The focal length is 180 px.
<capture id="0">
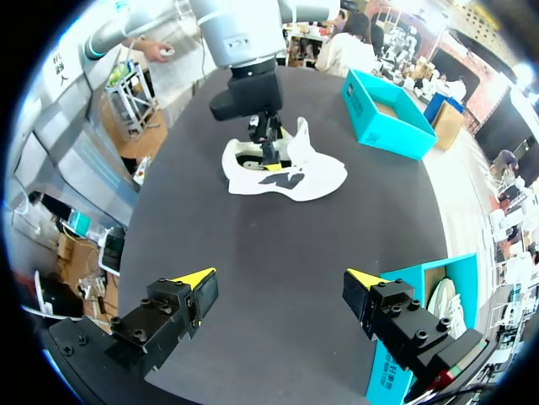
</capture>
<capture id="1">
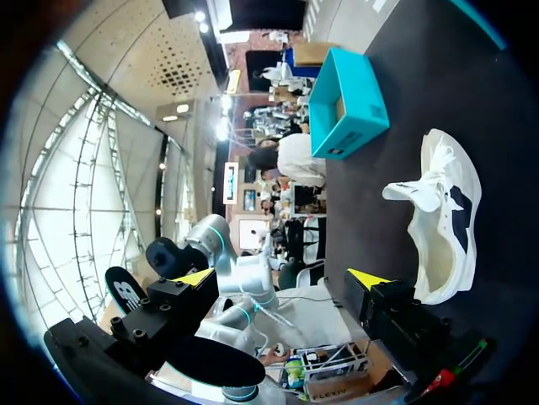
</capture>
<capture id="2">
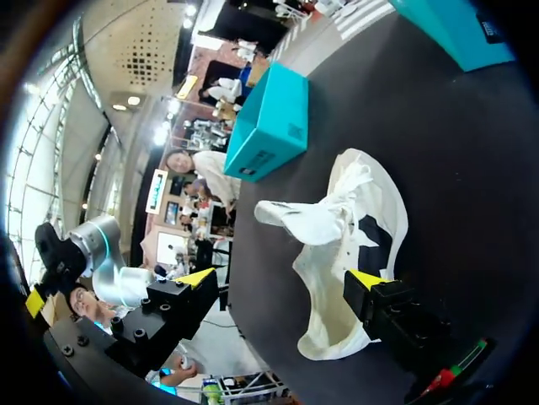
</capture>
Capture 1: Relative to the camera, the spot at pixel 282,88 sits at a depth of 413.1 centimeters.
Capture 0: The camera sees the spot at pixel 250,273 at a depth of 33.7 centimeters.
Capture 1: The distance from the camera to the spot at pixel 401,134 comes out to 34.4 centimeters.
